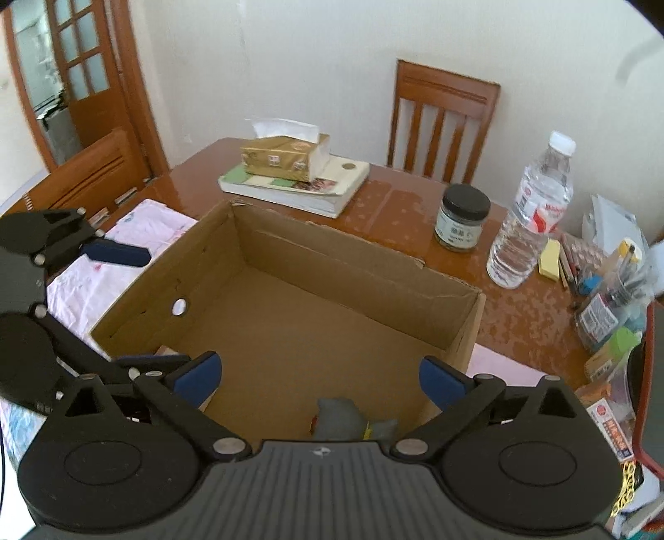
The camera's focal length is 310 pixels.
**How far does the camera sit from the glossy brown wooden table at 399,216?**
47.8 centimetres

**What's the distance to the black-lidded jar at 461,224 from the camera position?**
38.5 centimetres

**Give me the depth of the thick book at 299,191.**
48.0 centimetres

